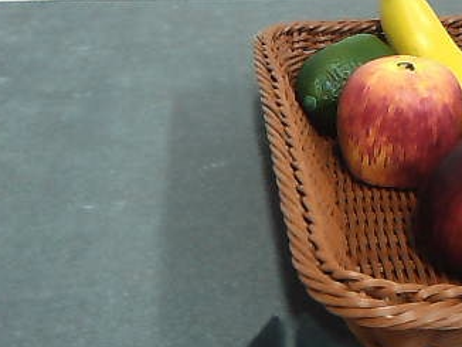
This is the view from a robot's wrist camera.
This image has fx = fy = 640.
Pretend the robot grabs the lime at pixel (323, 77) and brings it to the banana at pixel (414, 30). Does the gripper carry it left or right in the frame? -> right
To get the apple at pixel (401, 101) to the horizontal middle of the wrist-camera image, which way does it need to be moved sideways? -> left
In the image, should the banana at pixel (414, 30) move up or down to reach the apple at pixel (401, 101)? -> down
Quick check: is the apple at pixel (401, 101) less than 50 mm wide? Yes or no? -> no
